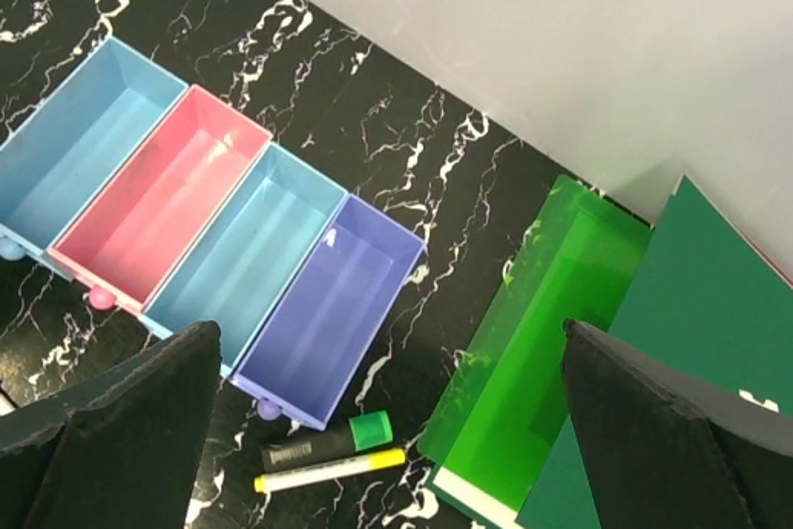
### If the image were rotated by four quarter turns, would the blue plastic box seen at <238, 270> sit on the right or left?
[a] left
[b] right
[a] left

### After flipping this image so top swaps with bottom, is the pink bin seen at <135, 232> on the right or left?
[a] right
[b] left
[b] left

